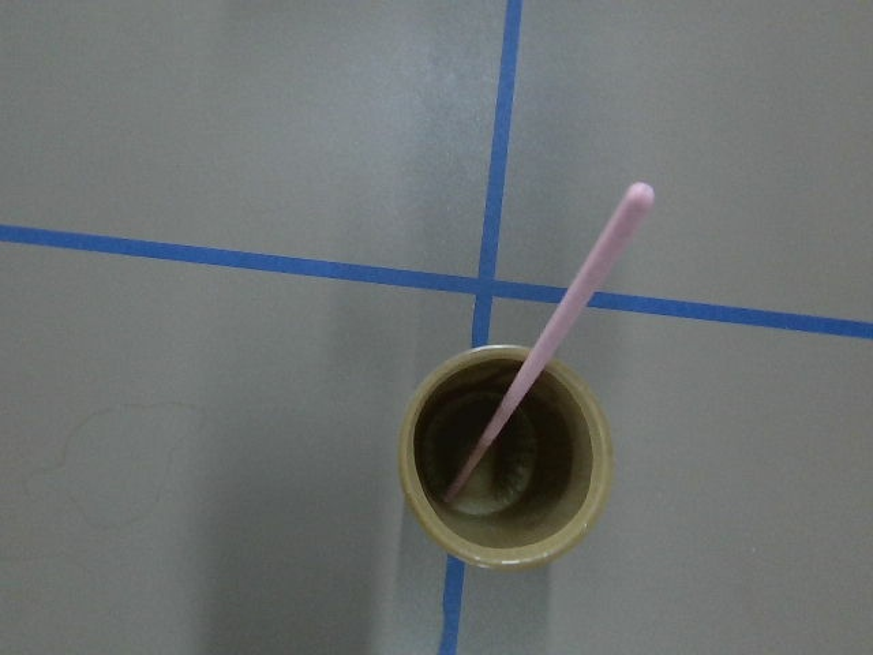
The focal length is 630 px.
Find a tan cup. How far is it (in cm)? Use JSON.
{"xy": [550, 433], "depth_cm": 31.9}
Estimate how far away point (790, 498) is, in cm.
35.8
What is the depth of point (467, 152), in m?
0.393
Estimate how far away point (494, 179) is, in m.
0.390
